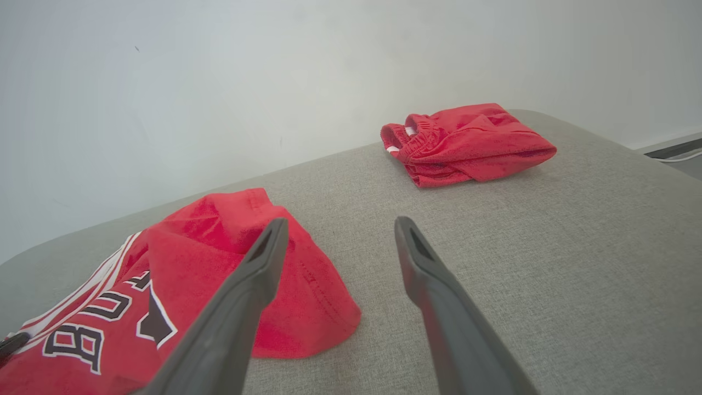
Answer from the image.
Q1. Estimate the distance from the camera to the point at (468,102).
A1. 21.9 inches

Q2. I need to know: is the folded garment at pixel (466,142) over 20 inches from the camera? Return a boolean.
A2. false

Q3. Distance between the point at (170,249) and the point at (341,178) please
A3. 8.2 inches

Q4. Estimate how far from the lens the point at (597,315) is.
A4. 5.8 inches

